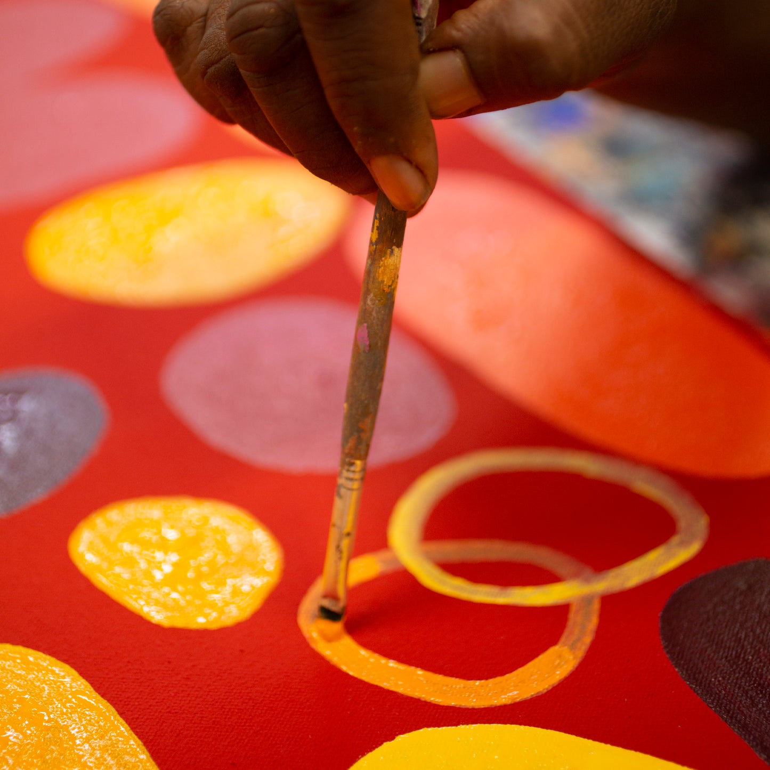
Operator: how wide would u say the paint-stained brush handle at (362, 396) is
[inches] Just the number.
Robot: 0.3
